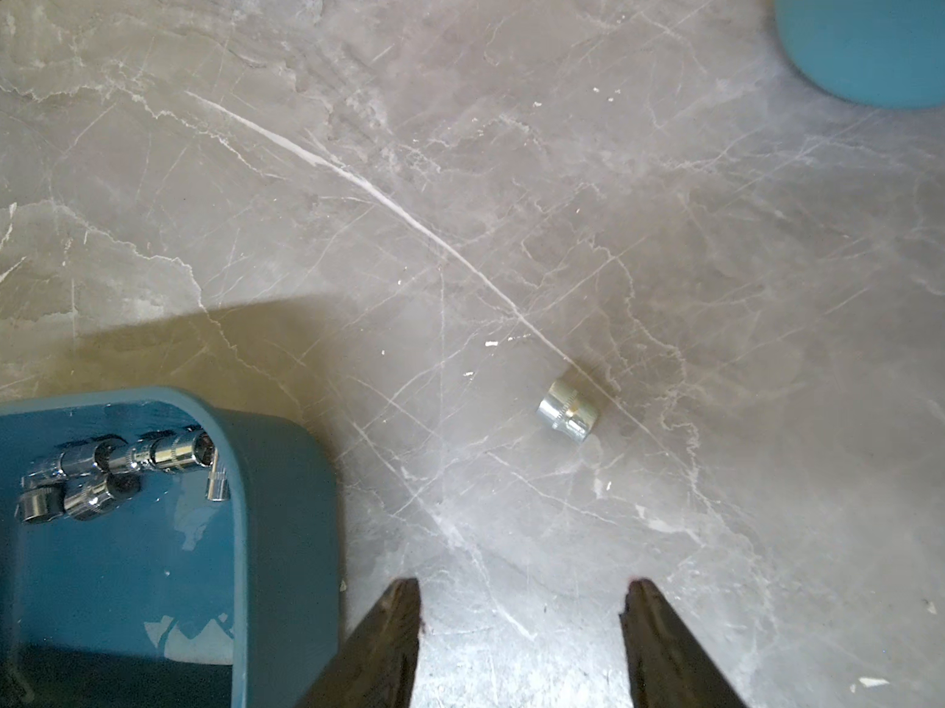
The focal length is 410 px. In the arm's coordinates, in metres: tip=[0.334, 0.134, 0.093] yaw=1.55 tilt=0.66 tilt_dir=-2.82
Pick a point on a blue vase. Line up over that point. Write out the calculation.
Blue vase: pixel (917, 51)
Spot straight below the gripper: (562, 524)
Gap right in the image ≈ 0.130 m
Gap up in the image ≈ 0.160 m
Image right, in the arm's axes = (cos(yaw), sin(yaw)) = (cos(1.55), sin(1.55)) = (0.021, 1.000)
Image up, in the arm's axes = (-sin(yaw), cos(yaw)) = (-1.000, 0.021)
Move = gap right × image right + gap up × image up = 0.130 × (0.021, 1.000) + 0.160 × (-1.000, 0.021) = (-0.157, 0.133) m
Goal = tip + move = (0.334, 0.134) + (-0.157, 0.133) = (0.177, 0.267) m
Length of the move = √((-0.157)² + 0.133²) = 0.206 m
Lined up already (within 0.02 m)? 0.206 ≥ 0.02, so no
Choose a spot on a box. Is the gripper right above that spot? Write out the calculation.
Box: pixel (289, 507)
Spot straight below the gripper: (562, 524)
Gap right in the image ≈ -0.104 m
Gap up in the image ≈ 0.009 m
Image right, in the arm's axes = (cos(yaw), sin(yaw)) = (cos(1.55), sin(1.55)) = (0.021, 1.000)
Image up, in the arm's axes = (-sin(yaw), cos(yaw)) = (-1.000, 0.021)
Move = gap right × image right + gap up × image up = -0.104 × (0.021, 1.000) + 0.009 × (-1.000, 0.021) = (-0.011, -0.104) m
Goal = tip + move = (0.334, 0.134) + (-0.011, -0.104) = (0.323, 0.030) m
Length of the move = √((-0.011)² + (-0.104)²) = 0.105 m
Lined up (within 0.02 m)? 0.105 ≥ 0.02, so no
